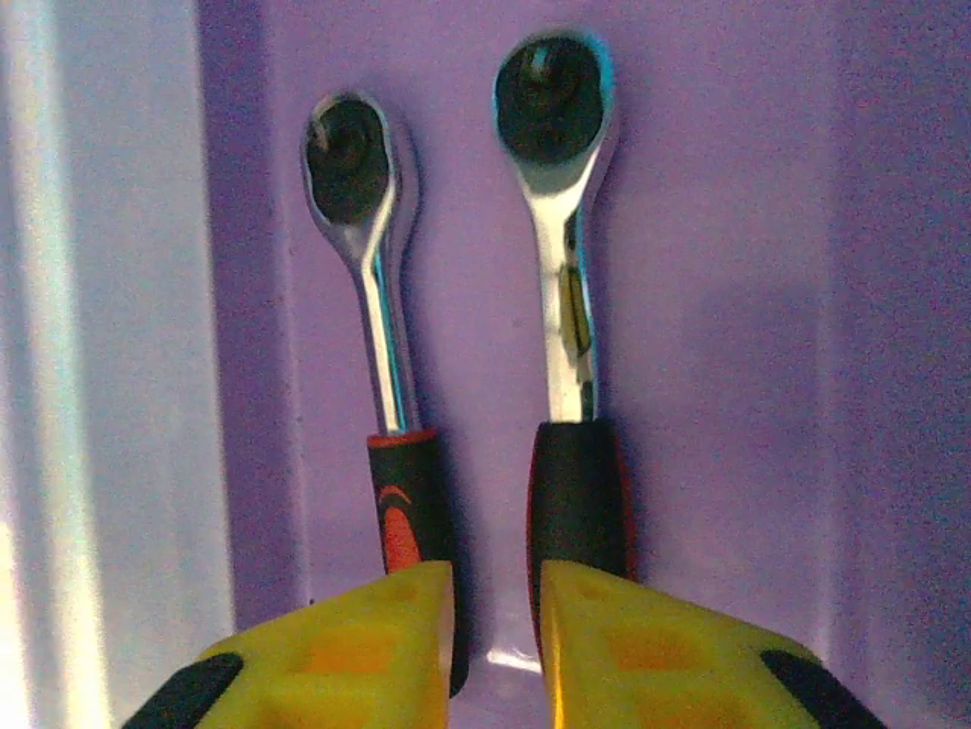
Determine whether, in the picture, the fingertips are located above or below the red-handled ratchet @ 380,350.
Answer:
The fingertips appear below the red-handled ratchet @ 380,350 in the picture.
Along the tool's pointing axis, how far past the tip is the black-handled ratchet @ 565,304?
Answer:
5.5 cm or so.
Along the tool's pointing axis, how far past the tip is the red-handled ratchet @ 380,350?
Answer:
6.5 cm or so.
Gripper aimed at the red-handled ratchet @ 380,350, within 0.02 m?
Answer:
No
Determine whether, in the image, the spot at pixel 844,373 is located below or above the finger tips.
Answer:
In the image, the spot at pixel 844,373 is above the finger tips.
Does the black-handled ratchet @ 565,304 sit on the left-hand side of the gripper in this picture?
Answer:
No
